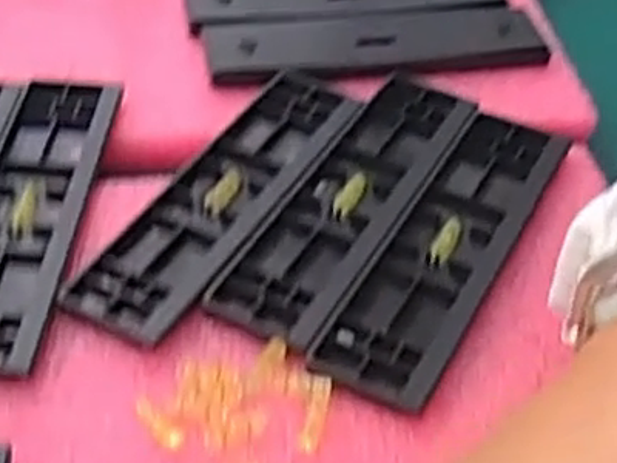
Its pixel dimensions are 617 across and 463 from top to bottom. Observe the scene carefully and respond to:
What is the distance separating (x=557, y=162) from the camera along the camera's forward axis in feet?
1.372

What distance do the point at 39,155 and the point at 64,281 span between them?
0.073 meters

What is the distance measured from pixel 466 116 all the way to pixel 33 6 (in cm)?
21.5

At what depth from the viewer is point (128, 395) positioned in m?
0.323

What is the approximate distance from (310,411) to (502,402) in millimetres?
64

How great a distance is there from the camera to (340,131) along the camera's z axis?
0.421 metres

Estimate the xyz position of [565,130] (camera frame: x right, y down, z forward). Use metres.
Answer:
(0.110, -0.043, 0.437)

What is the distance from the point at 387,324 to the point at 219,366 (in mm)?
60

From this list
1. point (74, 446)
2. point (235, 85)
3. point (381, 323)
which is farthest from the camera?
point (235, 85)

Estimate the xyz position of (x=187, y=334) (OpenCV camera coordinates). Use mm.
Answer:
(-41, 35, 342)

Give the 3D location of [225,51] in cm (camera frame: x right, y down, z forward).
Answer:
(-3.8, -8.2, 45.9)

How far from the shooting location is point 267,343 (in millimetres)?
342

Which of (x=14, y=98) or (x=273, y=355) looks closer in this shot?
(x=273, y=355)

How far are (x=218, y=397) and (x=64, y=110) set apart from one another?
16.4 centimetres

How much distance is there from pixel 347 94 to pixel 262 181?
0.069 metres

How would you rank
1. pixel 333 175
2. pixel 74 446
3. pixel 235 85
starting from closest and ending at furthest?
pixel 74 446 → pixel 333 175 → pixel 235 85

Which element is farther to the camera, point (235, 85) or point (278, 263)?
point (235, 85)

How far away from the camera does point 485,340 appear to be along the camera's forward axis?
353mm

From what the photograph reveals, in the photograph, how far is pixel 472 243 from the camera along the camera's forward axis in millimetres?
378

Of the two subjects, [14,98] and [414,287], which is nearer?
[414,287]

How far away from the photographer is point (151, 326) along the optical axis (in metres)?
0.343

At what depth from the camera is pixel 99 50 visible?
0.457 m

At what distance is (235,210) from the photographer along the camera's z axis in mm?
387
